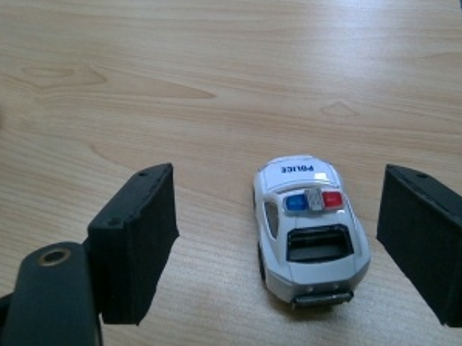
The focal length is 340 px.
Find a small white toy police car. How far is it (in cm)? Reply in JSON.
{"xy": [312, 247], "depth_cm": 12.1}
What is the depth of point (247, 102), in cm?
19.7
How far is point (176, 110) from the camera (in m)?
0.195
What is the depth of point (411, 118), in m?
0.187
